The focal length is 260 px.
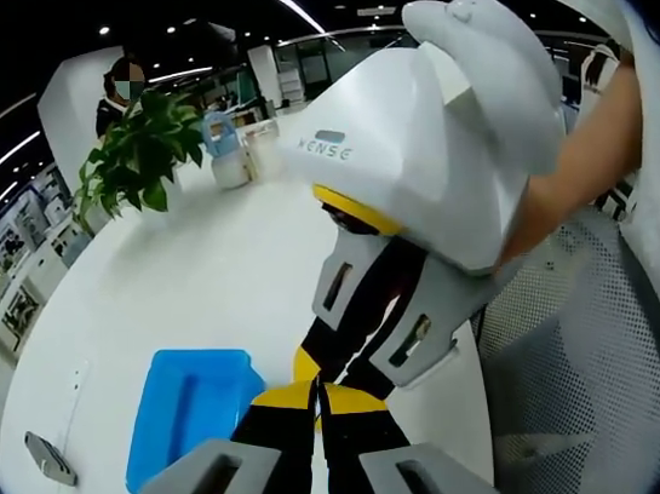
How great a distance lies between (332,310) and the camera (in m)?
0.13

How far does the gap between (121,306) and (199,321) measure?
0.22 m

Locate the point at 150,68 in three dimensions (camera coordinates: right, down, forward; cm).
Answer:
(-306.2, -317.0, 277.7)

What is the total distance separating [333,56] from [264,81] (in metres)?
1.56

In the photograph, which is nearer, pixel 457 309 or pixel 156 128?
pixel 457 309

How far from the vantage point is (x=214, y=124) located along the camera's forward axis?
52.7 cm

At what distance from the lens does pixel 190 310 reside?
1.057ft

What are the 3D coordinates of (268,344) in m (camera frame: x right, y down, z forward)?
(-0.068, 0.109, 0.264)

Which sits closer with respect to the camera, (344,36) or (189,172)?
(189,172)

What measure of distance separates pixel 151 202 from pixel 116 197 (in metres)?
0.09

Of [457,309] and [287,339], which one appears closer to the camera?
[457,309]

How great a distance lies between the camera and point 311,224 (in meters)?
0.42

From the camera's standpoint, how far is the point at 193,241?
464 millimetres

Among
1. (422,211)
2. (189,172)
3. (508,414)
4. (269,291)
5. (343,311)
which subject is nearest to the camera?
(422,211)

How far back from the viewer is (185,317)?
0.31 meters

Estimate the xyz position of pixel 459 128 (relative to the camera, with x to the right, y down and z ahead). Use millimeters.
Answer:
(30, -28, 50)

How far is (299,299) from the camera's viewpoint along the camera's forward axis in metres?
0.31

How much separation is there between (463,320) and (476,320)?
0.626 feet

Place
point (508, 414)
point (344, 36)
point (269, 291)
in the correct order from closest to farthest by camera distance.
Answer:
point (508, 414)
point (269, 291)
point (344, 36)

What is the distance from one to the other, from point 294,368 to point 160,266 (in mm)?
426

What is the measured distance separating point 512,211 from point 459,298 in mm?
45

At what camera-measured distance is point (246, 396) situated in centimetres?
18.3

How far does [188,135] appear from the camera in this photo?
46.4 cm
